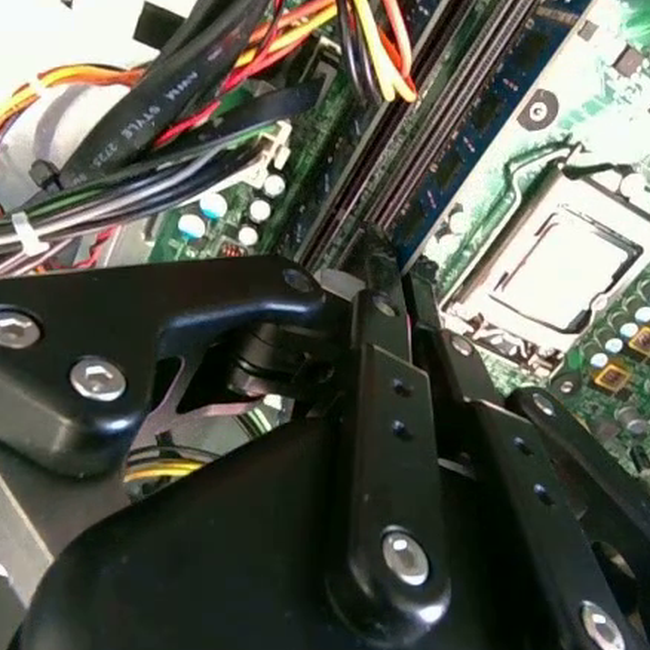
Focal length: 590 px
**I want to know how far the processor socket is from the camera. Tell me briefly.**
The camera is 0.182 m from the processor socket.

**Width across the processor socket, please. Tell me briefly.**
About 0.056 m, judging by the image.

